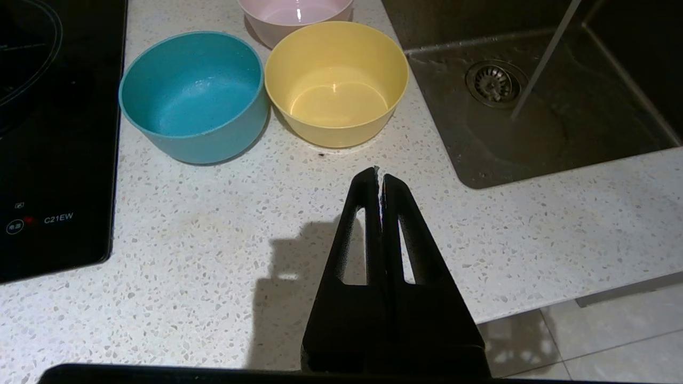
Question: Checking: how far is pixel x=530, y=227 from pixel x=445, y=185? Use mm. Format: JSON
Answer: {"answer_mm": 75}

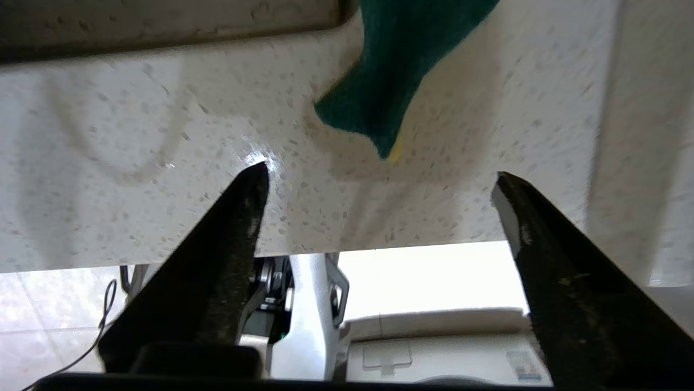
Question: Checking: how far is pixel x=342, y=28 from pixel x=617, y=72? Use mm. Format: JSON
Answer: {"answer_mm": 116}

